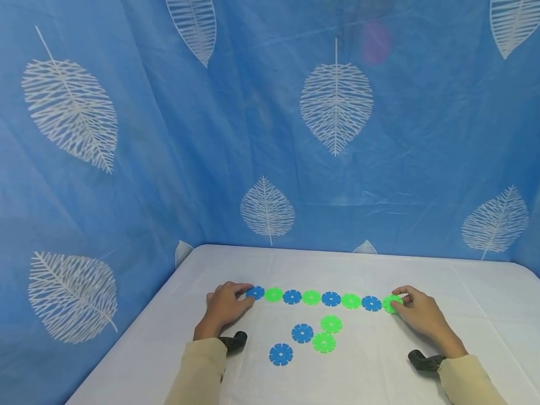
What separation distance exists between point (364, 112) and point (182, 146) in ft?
1.52

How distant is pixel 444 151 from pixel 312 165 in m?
0.31

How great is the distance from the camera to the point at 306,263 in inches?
31.33

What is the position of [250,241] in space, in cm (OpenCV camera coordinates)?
(-6.1, 14.2, 86.8)

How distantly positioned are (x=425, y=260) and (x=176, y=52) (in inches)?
35.10

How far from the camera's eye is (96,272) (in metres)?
0.57

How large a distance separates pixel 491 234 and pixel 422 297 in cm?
32.1

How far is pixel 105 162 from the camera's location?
0.56 metres

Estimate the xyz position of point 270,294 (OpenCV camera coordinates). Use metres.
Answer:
(0.002, 0.265, 0.683)

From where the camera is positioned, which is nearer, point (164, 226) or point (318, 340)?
point (318, 340)

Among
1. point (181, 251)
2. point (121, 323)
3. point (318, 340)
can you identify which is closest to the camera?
point (318, 340)

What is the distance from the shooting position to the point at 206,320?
0.58m

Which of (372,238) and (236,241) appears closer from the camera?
(372,238)

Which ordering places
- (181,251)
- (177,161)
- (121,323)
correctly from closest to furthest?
(121,323)
(177,161)
(181,251)

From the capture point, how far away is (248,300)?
662 mm

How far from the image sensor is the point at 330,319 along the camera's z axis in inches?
23.41

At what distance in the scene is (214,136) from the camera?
0.70 m

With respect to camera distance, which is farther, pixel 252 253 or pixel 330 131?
pixel 252 253

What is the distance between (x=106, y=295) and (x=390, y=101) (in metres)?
0.77

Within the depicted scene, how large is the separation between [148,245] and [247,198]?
11.31 inches

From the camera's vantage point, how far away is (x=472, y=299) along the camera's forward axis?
589mm

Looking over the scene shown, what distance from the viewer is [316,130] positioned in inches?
24.91

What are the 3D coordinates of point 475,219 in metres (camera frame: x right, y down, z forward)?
(0.542, 0.051, 0.652)
